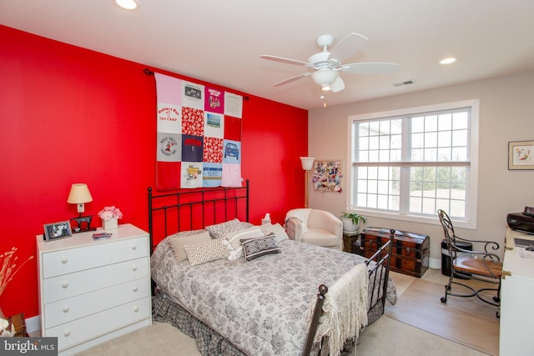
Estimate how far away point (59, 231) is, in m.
2.260
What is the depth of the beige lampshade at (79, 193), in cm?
236.7
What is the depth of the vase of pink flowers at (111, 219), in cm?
255.9
